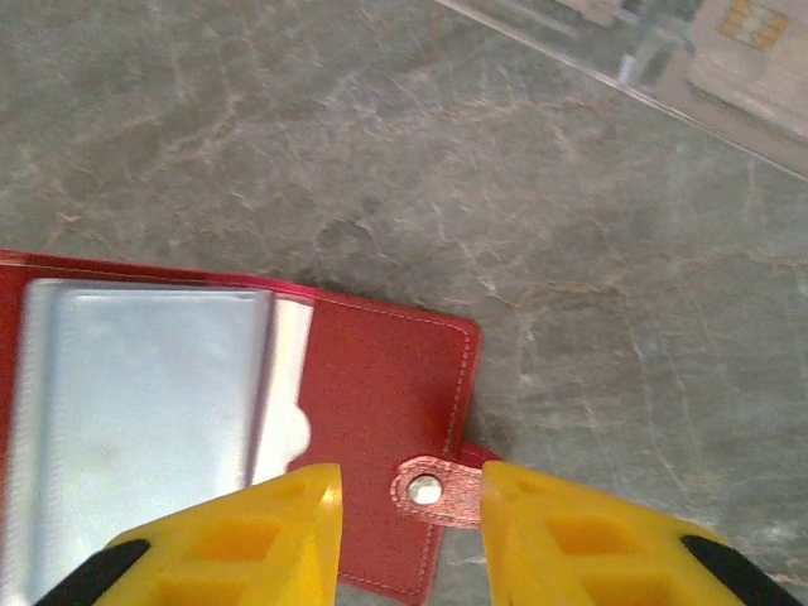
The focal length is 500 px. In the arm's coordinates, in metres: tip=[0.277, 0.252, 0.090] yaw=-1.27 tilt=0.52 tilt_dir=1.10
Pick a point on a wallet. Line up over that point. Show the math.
Wallet: at (388, 369)
Spot straight below the gripper: (496, 386)
Gap right in the image ≈ -0.035 m
Gap up in the image ≈ 0.005 m
Image right, in the arm's axes = (cos(yaw), sin(yaw)) = (cos(-1.27), sin(-1.27)) = (0.296, -0.955)
Image up, in the arm's axes = (-sin(yaw), cos(yaw)) = (0.955, 0.296)
Move = gap right × image right + gap up × image up = -0.035 × (0.296, -0.955) + 0.005 × (0.955, 0.296) = (-0.006, 0.035) m
Target = tip + move = (0.277, 0.252) + (-0.006, 0.035) = (0.271, 0.287) m
Distance to move = √((-0.006)² + 0.035²) = 0.036 m
Lined up to begin with (within 0.02 m)? 0.036 ≥ 0.02, so no
